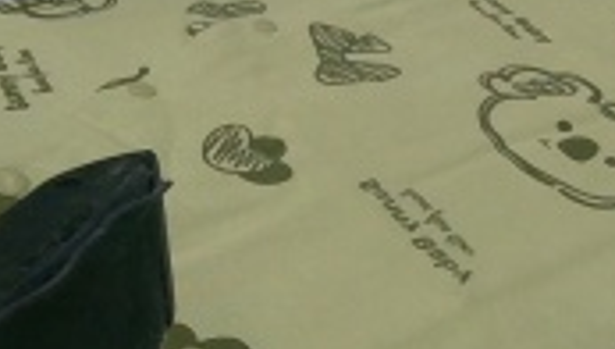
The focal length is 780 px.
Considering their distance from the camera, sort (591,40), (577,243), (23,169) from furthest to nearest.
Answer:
1. (591,40)
2. (23,169)
3. (577,243)

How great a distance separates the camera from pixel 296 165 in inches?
9.83

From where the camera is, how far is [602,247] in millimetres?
221

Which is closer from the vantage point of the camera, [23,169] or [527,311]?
[527,311]

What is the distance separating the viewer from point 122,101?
27.2 cm

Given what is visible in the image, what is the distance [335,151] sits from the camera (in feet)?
0.838

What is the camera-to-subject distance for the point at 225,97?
0.276 meters

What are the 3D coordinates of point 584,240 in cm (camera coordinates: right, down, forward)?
(8.3, 2.0, 22.3)

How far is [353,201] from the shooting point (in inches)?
9.34

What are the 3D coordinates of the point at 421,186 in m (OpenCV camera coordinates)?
(0.036, 0.004, 0.243)

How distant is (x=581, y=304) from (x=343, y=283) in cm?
6.5

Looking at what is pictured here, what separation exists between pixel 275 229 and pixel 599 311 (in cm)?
9.3

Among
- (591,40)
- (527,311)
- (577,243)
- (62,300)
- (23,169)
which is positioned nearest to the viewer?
(62,300)

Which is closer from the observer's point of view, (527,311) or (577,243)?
(527,311)

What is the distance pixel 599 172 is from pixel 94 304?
0.684 feet

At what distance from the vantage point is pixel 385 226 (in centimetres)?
22.9

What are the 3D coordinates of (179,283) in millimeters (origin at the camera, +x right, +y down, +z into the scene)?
(-32, 28, 213)

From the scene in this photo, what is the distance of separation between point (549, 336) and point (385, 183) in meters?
0.073

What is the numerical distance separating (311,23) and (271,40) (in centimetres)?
2.1

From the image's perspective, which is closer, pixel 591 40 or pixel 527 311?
pixel 527 311

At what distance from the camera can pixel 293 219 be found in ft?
0.757

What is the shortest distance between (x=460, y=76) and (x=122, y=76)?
123mm

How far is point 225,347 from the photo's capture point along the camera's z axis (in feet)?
0.646
